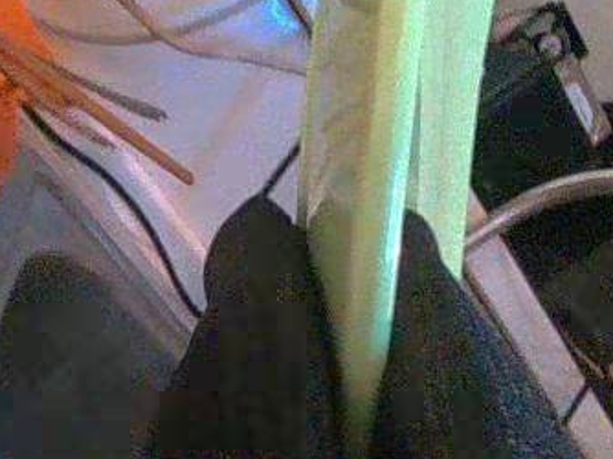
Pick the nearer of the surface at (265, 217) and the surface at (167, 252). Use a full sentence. Comparing the surface at (265, 217) with the surface at (167, 252), the nearer to the camera is the surface at (265, 217).
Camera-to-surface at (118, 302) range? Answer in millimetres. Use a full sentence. In this image, the depth of the surface at (118, 302) is roughly 459 mm.
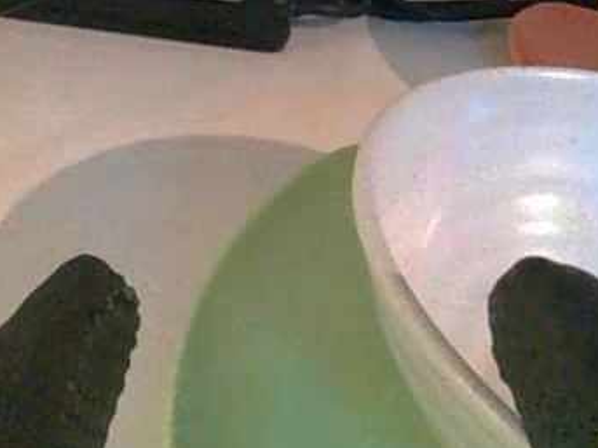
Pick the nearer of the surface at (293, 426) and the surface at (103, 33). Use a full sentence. Comparing the surface at (293, 426) with the surface at (103, 33), the nearer to the camera is the surface at (293, 426).
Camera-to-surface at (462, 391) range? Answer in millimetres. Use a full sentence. In this image, the depth of the surface at (462, 391) is roughly 106 mm.
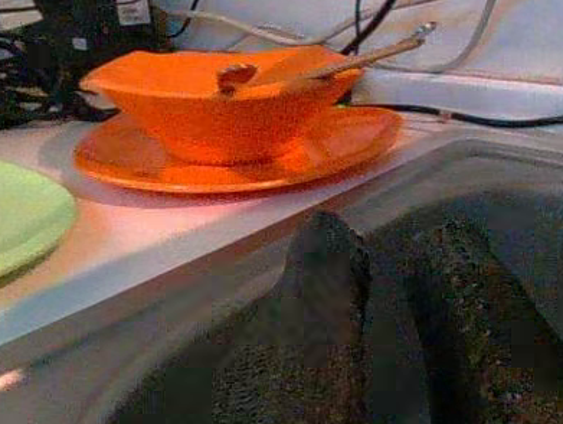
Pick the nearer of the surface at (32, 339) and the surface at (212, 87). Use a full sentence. Comparing the surface at (32, 339) with the surface at (212, 87), the nearer to the camera is the surface at (32, 339).
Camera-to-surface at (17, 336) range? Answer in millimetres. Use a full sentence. In this image, the depth of the surface at (17, 336) is roughly 223 mm.
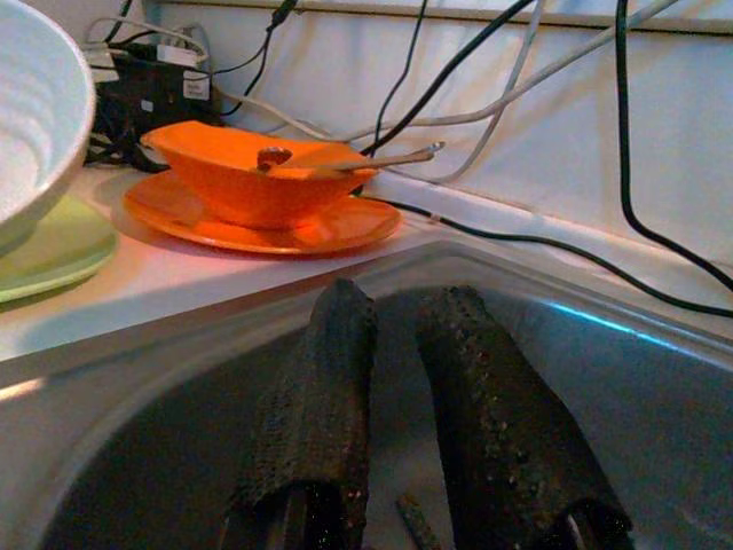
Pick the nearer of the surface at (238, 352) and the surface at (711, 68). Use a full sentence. Comparing the surface at (238, 352) with the surface at (711, 68), the nearer to the camera is the surface at (238, 352).
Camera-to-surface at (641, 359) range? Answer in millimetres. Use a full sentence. In this image, the depth of the surface at (641, 359) is roughly 314 mm.
